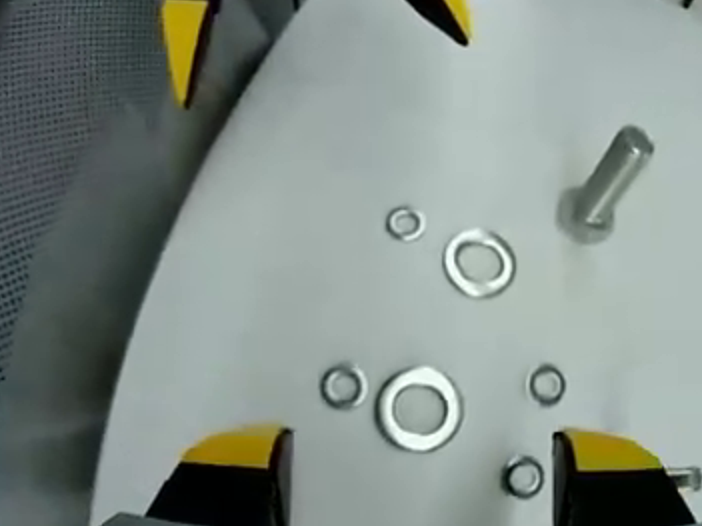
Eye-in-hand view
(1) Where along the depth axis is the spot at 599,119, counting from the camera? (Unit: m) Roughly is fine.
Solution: 0.25 m
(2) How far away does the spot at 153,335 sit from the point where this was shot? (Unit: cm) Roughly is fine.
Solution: 19 cm
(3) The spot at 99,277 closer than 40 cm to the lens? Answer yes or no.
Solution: Yes
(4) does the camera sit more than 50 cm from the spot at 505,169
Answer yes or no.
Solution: No
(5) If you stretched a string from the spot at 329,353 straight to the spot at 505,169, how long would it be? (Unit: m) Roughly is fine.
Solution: 0.14 m
